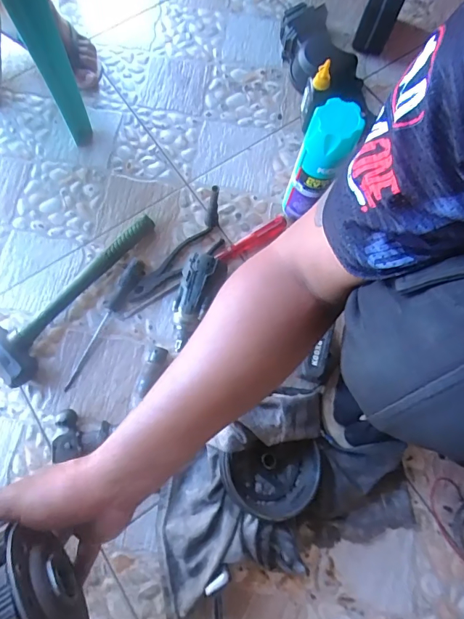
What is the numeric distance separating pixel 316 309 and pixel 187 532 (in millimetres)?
396

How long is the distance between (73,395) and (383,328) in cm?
52.0

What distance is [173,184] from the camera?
74.5 cm

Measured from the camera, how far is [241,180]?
2.462 feet

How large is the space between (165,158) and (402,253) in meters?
0.593

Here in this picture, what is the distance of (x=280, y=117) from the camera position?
782 mm

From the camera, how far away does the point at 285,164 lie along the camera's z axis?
759mm

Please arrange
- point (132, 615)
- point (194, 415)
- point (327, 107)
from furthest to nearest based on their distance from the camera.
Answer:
1. point (132, 615)
2. point (327, 107)
3. point (194, 415)

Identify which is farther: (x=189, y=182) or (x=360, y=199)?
(x=189, y=182)

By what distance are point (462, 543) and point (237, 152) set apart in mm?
673

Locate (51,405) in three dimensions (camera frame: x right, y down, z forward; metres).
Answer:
(-0.271, 0.142, 0.645)

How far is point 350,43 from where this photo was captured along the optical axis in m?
0.855

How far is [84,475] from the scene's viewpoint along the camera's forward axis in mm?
345

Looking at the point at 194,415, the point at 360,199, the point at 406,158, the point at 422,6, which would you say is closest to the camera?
the point at 406,158

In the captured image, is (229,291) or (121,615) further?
(121,615)

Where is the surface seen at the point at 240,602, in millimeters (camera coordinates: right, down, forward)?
(9, 377, 610)

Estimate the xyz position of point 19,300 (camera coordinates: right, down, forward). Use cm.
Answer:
(-34.7, -1.6, 68.1)

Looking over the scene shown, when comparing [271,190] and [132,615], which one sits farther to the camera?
[271,190]

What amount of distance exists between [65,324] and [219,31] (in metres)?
0.680

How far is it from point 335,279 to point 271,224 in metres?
0.408

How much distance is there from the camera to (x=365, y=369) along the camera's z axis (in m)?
0.284

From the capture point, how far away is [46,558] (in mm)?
345

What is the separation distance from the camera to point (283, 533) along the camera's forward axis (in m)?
0.586
